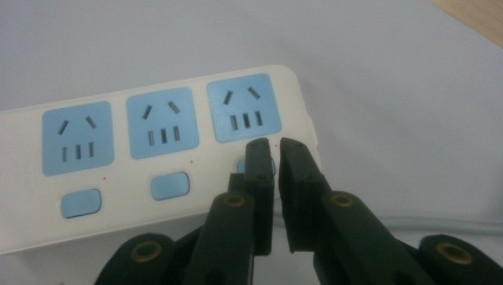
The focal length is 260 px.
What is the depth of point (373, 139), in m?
0.16
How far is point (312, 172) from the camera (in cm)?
7.8
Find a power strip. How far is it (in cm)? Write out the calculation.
Pixel: (121, 159)
Opposite edges: (137, 89), (163, 220)
Size in pixels = √((163 - 137)² + (220 - 89)²) = 134 px
Real size ≈ 6.8 cm
Depth = focal length · real size / size in pixels = 260 · 6.8 / 134 = 13.2 cm
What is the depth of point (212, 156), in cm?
12.7
